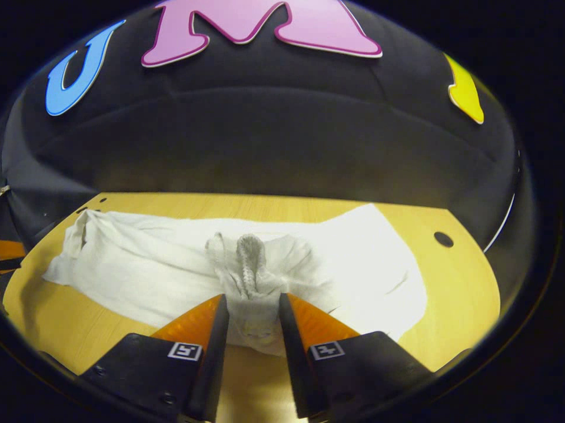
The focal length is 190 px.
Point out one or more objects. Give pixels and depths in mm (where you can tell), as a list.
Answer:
- trousers (158,264): 210 mm
- table (457,294)

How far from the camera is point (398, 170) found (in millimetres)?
332

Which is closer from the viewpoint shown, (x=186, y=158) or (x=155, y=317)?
(x=155, y=317)

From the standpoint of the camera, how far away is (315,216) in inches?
13.68

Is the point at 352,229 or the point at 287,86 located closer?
the point at 287,86

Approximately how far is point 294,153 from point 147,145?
11.22 inches

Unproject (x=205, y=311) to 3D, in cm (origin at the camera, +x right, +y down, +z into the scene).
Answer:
(-4.9, 7.8, 10.3)

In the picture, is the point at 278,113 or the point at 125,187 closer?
the point at 278,113

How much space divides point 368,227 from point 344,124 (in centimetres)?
19.2

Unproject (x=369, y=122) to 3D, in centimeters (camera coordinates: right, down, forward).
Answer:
(15.1, -16.5, 25.5)

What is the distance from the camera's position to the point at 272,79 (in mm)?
205

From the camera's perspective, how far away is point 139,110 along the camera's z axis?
21.2 cm

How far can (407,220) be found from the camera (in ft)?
1.200

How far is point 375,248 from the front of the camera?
10.26 inches

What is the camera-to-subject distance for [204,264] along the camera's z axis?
0.728 feet

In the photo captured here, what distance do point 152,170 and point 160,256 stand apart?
232 mm

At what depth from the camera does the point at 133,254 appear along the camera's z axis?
214mm

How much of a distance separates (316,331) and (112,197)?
54.6 centimetres
